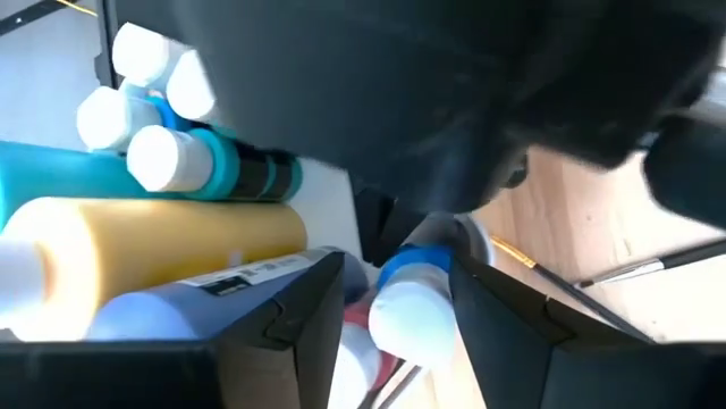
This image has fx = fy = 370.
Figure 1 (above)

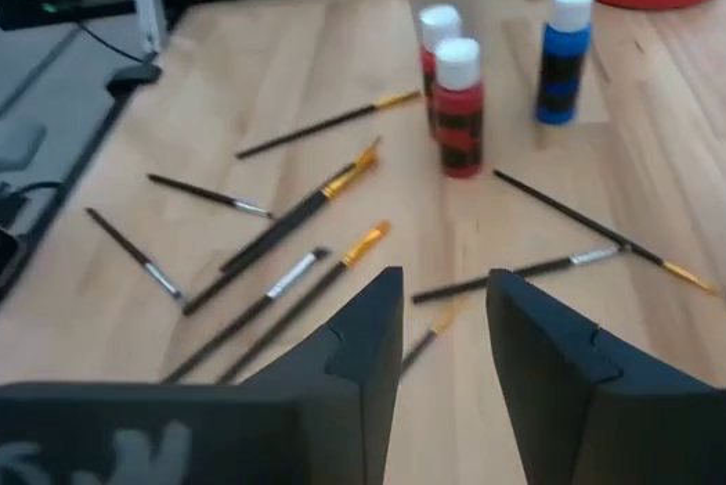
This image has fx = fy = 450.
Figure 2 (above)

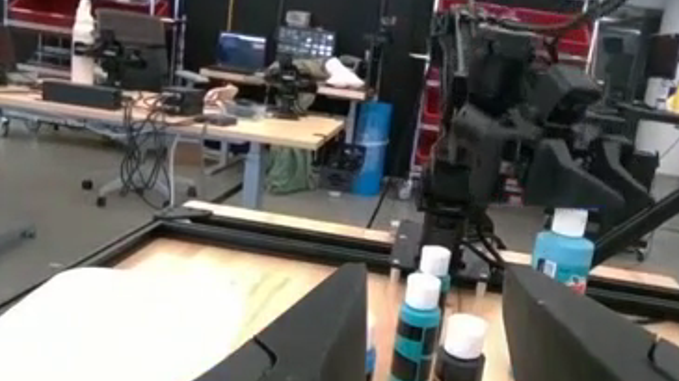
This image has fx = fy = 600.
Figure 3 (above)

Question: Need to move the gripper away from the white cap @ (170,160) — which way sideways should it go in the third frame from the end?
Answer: Right.

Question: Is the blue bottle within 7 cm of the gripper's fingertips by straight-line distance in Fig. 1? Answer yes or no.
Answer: No.

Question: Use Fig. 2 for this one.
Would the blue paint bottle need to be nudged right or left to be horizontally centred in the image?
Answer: Left.

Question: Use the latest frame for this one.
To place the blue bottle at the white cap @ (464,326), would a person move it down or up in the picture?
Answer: Down.

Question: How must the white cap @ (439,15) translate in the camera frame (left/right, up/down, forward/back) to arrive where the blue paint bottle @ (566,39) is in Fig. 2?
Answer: Right: 8.9 cm, down: 1.1 cm and forward: 1.0 cm.

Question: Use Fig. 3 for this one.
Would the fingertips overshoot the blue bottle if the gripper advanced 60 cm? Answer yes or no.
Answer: Yes.

